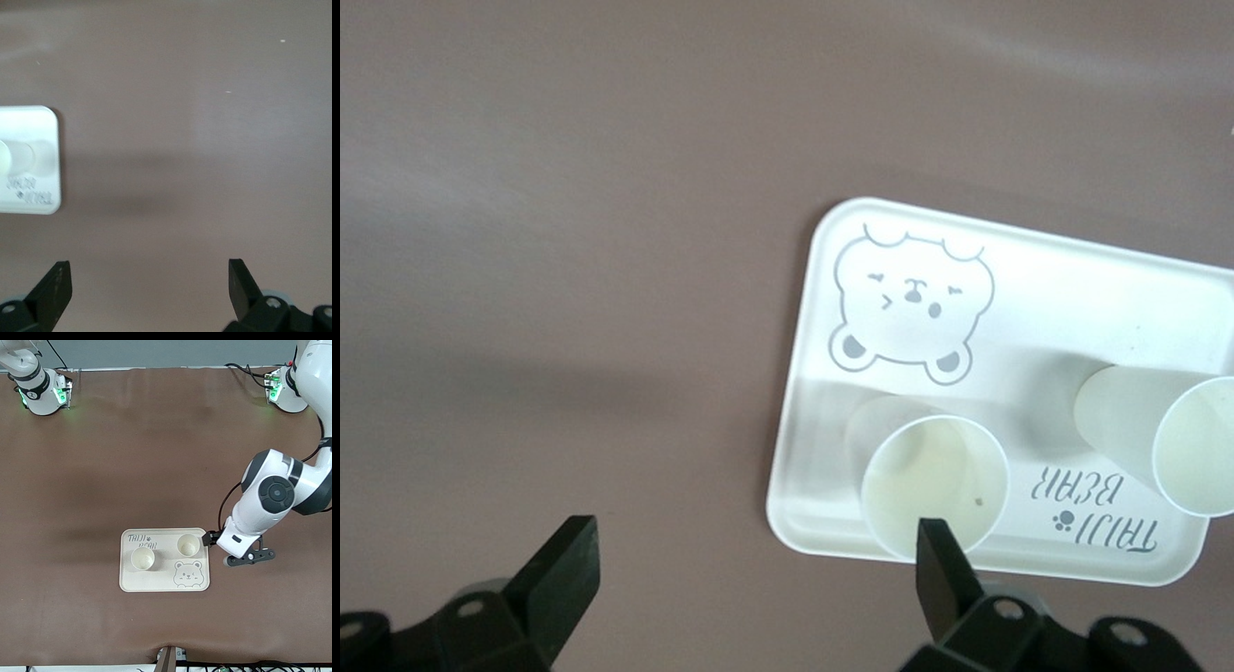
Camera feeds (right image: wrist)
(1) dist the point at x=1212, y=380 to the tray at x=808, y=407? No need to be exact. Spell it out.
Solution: Two hundred twenty millimetres
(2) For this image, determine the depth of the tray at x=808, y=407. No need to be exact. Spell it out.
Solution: Three hundred thirty-seven millimetres
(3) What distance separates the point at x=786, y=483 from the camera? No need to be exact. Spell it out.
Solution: Three hundred forty-one millimetres
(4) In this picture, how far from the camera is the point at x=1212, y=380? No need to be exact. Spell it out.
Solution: Two hundred eighty-six millimetres
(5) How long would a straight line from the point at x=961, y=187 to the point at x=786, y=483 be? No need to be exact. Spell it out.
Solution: Two hundred thirteen millimetres
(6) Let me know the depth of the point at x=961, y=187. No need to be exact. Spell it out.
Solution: Three hundred thirty-two millimetres
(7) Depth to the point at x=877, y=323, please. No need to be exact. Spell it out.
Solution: Three hundred thirty-five millimetres
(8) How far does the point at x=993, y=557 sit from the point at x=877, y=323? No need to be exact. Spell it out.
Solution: One hundred eighty-two millimetres
